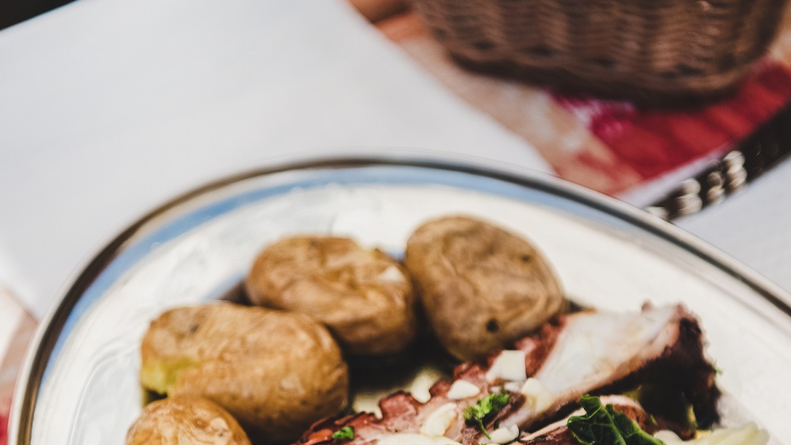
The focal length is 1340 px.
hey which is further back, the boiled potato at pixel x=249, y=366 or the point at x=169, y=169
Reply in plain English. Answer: The point at x=169, y=169 is farther.
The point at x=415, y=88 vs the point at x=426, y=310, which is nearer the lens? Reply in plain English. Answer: The point at x=426, y=310 sits closer.
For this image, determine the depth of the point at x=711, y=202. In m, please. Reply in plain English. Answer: 0.49 meters from the camera.
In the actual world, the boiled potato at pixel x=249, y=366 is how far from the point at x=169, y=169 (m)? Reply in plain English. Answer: Somewhere around 0.14 meters.
